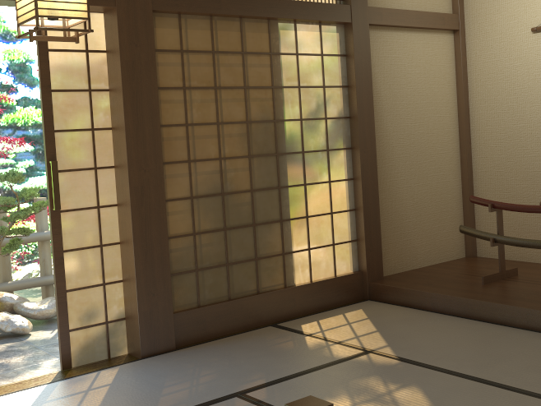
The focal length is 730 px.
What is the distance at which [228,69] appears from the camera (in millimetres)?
5138

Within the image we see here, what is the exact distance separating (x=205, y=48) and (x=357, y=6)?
1453 millimetres

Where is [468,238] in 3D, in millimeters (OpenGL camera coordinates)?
(1824, -328, -6754)

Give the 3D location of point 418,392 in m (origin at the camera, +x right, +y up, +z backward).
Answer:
(0.76, -0.96, -3.77)

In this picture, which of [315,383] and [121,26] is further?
[121,26]

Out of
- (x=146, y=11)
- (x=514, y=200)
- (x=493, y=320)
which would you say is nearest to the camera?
(x=146, y=11)

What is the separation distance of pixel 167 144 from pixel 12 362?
1906 millimetres

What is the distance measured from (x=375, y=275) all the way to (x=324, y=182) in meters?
0.90

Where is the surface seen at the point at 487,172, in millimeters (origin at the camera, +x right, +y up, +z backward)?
(1965, 280, -6586)

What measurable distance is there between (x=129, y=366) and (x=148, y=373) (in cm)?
21

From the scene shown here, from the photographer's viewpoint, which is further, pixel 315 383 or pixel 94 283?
pixel 94 283

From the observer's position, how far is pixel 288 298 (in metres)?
5.48

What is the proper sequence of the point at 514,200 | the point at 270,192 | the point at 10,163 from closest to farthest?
the point at 270,192, the point at 514,200, the point at 10,163

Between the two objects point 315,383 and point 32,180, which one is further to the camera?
point 32,180

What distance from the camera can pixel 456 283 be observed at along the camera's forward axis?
5697 mm

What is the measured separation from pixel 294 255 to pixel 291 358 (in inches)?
48.1

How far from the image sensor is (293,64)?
5.50 meters

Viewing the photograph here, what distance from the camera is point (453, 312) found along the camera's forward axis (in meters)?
5.28

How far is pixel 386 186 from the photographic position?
6.13 meters

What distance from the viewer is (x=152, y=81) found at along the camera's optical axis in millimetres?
4671

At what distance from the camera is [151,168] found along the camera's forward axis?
185 inches

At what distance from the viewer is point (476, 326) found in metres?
4.92

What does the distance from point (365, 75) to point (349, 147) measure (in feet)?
1.96
